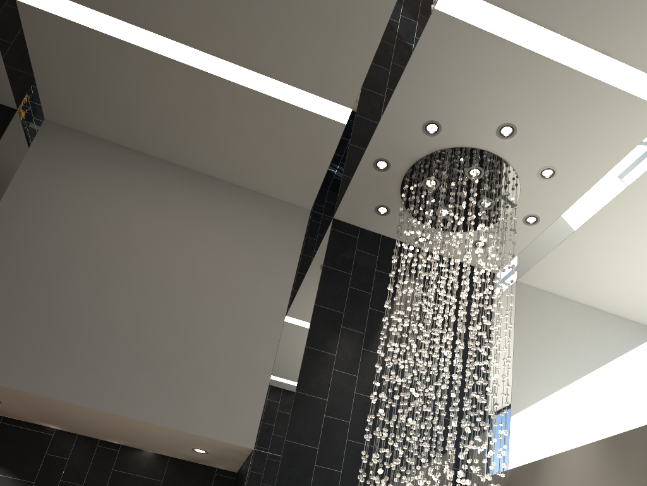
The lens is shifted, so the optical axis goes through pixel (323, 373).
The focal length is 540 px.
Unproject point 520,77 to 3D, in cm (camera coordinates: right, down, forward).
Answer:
(173, -260, 478)

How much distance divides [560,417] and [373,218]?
11.2 ft

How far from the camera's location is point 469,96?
503cm

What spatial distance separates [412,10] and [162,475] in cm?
534

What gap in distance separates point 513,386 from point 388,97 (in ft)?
11.9

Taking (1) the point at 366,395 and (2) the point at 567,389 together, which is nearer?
(1) the point at 366,395

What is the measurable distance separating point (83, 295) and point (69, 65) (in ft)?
7.57

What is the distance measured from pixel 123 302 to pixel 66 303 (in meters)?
0.55

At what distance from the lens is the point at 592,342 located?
24.2ft

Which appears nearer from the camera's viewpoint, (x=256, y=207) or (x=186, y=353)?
(x=186, y=353)

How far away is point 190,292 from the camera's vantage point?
599cm

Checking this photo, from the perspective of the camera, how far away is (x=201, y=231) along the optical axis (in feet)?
20.6

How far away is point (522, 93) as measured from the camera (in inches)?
194

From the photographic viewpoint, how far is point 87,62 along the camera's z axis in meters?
5.44

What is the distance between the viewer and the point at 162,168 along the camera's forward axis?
6445 mm

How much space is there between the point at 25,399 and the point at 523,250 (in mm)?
5914

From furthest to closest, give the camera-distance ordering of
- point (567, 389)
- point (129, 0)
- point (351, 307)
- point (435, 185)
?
point (567, 389)
point (351, 307)
point (435, 185)
point (129, 0)

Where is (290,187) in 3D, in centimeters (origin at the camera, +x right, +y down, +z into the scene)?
(-40, -223, 653)

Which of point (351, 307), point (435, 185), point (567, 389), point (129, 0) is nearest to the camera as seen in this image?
point (129, 0)

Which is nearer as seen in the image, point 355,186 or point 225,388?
point 225,388

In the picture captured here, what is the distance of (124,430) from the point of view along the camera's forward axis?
19.1 ft

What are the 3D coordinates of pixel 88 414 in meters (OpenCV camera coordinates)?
(-2.38, 0.41, 5.51)

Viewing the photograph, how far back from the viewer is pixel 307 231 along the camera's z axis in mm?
6703
